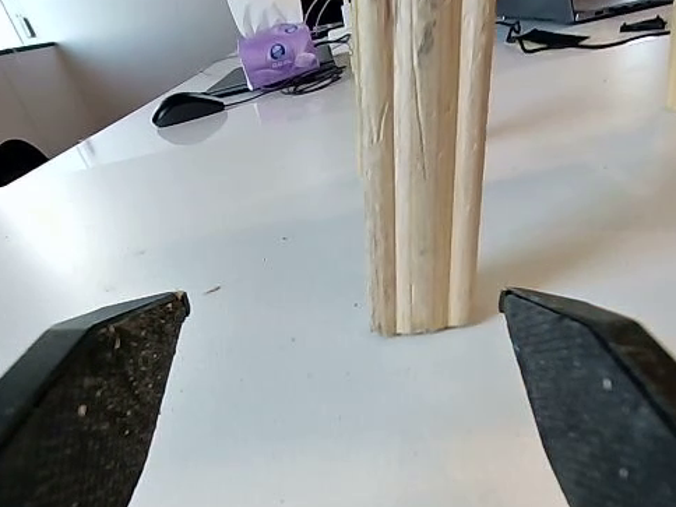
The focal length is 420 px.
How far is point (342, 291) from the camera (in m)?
0.199
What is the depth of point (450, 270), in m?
0.158
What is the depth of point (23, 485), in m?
0.052
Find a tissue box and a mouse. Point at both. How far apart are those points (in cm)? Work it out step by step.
Tissue box: pixel (275, 38), depth ~ 66.1 cm
Mouse: pixel (189, 106), depth ~ 65.3 cm
Offset in the image plane ~ 17.2 cm
Depth offset = 66.1 - 65.3 = 0.8 cm
Total distance = sqrt(offset in the image plane**2 + depth offset**2) = sqrt(17.2**2 + 0.8**2) = 17.2 cm
